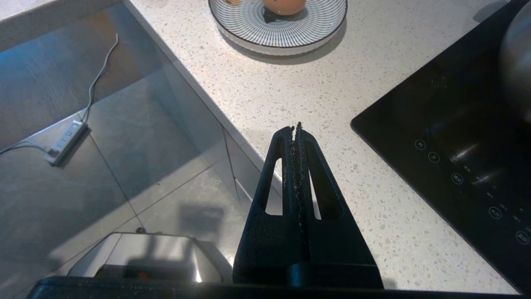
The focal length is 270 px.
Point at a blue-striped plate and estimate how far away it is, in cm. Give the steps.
Position in the image: (297, 33)
Opposite edges: (218, 27), (339, 27)
Apparent size = 339 - 218 = 121 px
Physical size ≈ 14.6 cm
Distance = focal length × physical size / apparent size = 270 × 14.6 / 121 = 32.6 cm
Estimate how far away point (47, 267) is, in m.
0.963
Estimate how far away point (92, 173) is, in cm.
111.7
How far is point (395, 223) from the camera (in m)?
0.262
